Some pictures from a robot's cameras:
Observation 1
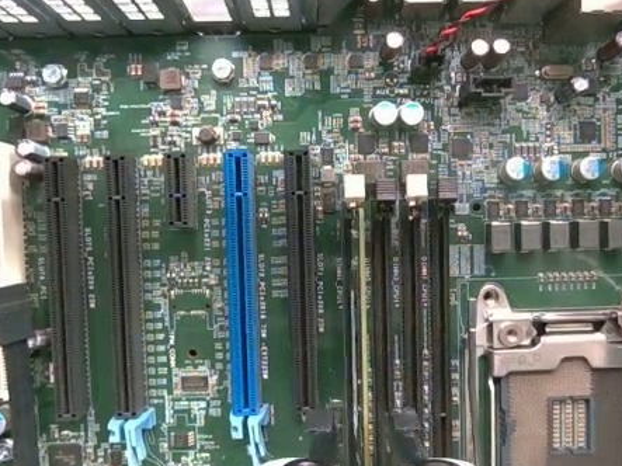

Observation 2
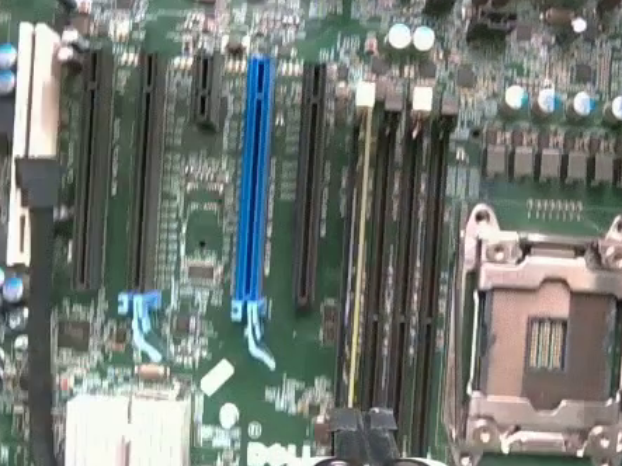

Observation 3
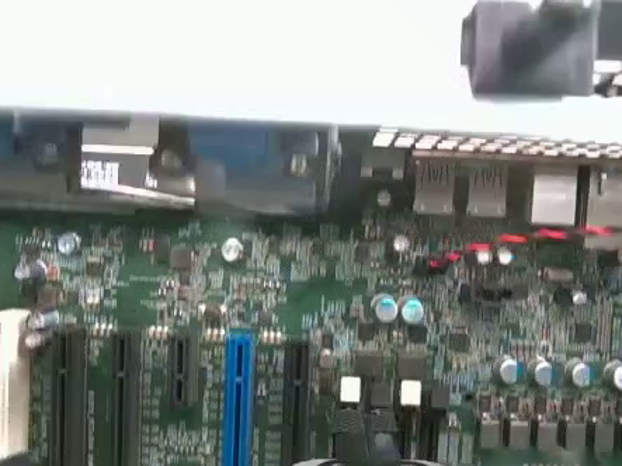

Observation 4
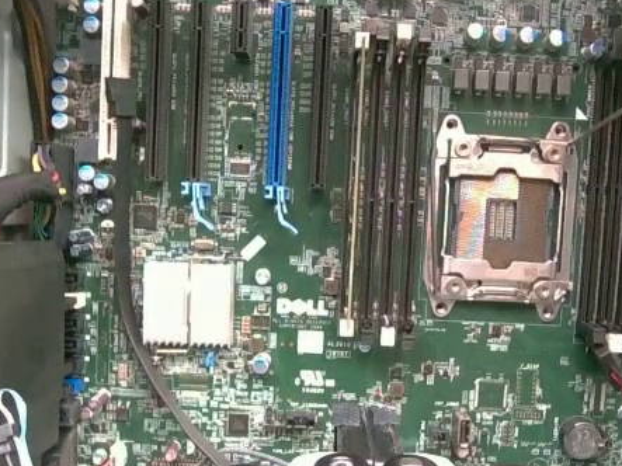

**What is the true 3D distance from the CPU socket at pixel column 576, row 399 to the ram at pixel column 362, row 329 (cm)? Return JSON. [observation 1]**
{"result_cm": 8.3}

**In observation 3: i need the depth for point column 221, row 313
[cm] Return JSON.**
{"result_cm": 20.2}

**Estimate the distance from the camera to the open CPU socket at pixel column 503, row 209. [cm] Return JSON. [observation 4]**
{"result_cm": 28.3}

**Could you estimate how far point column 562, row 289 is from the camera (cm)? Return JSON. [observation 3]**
{"result_cm": 19.9}

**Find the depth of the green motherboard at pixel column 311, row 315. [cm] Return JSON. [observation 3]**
{"result_cm": 20.2}

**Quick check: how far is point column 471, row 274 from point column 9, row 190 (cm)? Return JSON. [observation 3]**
{"result_cm": 16.5}

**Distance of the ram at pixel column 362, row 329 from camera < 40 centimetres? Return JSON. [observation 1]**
{"result": true}

